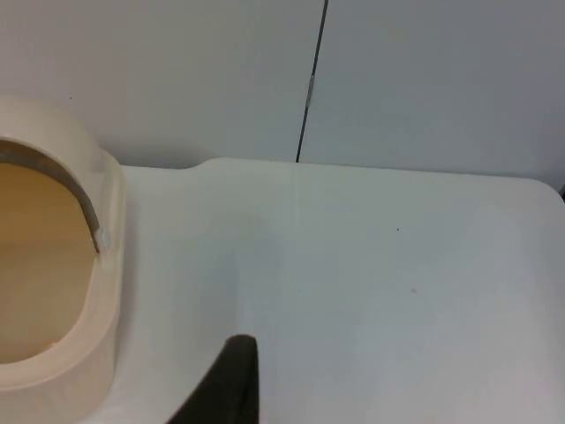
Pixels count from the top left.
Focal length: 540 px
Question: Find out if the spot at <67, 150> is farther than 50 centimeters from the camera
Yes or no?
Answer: no

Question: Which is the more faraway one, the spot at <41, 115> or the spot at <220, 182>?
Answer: spot at <220, 182>

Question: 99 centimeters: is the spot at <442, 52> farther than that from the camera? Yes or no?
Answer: no

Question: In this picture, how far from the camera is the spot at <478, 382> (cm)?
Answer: 56.3

